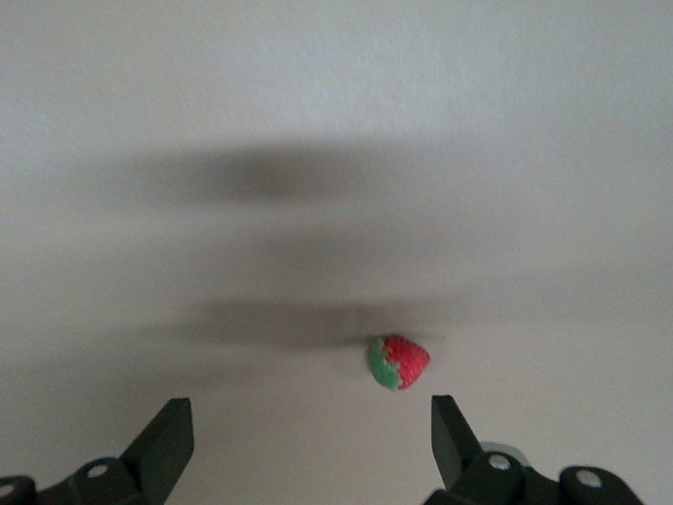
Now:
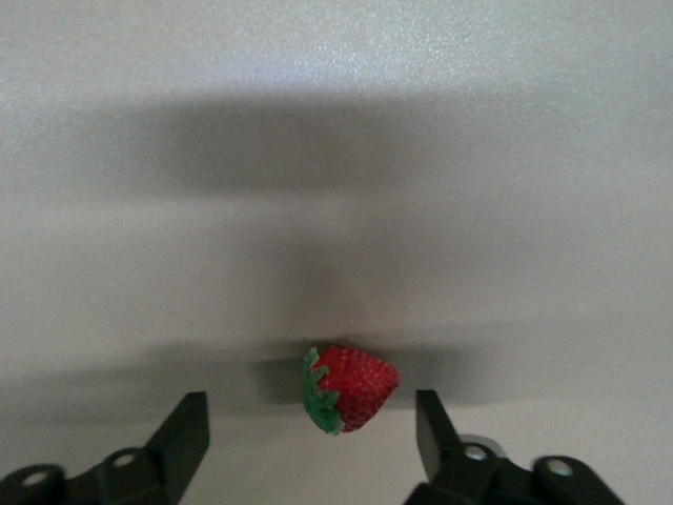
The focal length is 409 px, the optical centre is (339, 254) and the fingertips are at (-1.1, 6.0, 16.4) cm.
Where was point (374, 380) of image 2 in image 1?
[418, 357]
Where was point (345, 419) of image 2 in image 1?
[403, 379]
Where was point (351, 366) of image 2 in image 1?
[404, 349]
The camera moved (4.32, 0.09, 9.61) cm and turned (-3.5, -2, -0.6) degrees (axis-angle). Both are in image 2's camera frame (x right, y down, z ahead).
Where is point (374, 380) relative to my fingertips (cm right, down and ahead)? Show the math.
Match in image 1: (418, 357)
Lens distortion: small
Without the rotation = (418, 357) rotated by (3.5, 2, 0.6) degrees = (431, 332)
Shift in x = 431 - 374 = 57 px
Pixels from centre = 431 - 339 = 92 px
Depth = (focal length × move right - pixels from centre × move ahead) / shift = (409 × 4.32 - 92 × 9.61) / 57 = (1766.88 - 884.12) / 57 = 882.76 / 57 = 15.5 cm
Right of the camera = (x - centre x) × depth / focal length = (374 - 339) × 15.5 / 409 = 1.3 cm
Down from the camera = (y - centre y) × depth / focal length = (380 - 254) × 15.5 / 409 = 4.8 cm
From the fingertips = (right, down, depth) - fingertips = (1.3, 4.8, 15.5) - (-1.1, 6.0, 16.4) = (2.4, -1.2, -0.9) cm
Between the fingers? maybe
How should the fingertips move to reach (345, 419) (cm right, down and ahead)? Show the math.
Match in image 1: (403, 379)
Lens distortion: small
Without the rotation = (403, 379) rotated by (3.5, 2, 0.6) degrees = (415, 354)
Shift in x = 415 - 345 = 70 px
Pixels from centre = 415 - 339 = 76 px
Depth = (focal length × move right - pixels from centre × move ahead) / shift = (409 × 4.32 - 76 × 9.61) / 70 = (1766.88 - 730.36) / 70 = 1036.52 / 70 = 14.8 cm
Right of the camera = (x - centre x) × depth / focal length = (345 - 339) × 14.8 / 409 = 0.2 cm
Down from the camera = (y - centre y) × depth / focal length = (419 - 254) × 14.8 / 409 = 6.0 cm
From the fingertips = (right, down, depth) - fingertips = (0.2, 6.0, 14.8) - (-1.1, 6.0, 16.4) = (1.3, 0.0, -1.6) cm
Between the fingers? yes
